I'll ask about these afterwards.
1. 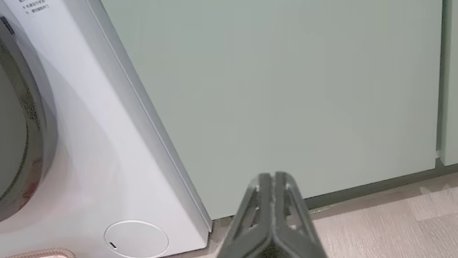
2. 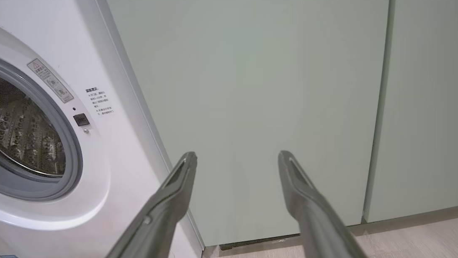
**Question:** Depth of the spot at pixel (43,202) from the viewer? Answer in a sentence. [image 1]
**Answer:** Along the camera's viewing axis, the spot at pixel (43,202) is 24 inches out.

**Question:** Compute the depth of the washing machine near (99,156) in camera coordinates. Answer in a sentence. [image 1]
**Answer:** The washing machine near (99,156) has a depth from the camera of 22 inches.

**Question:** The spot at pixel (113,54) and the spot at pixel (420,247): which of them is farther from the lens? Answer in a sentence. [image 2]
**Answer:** Comparing how far the spot at pixel (113,54) and the spot at pixel (420,247) are from the camera, the farther is the spot at pixel (420,247).

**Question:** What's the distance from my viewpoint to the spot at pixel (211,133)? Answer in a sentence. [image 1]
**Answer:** The spot at pixel (211,133) is at a depth of 22 inches.

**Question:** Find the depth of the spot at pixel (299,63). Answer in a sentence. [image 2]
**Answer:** Looking through the camera, the spot at pixel (299,63) is about 14 inches away.

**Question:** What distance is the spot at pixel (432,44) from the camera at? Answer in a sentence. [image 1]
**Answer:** The spot at pixel (432,44) appears at a camera distance of 19 inches.

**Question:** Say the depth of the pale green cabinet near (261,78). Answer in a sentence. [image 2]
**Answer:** In camera coordinates, the pale green cabinet near (261,78) has a depth of 14 inches.

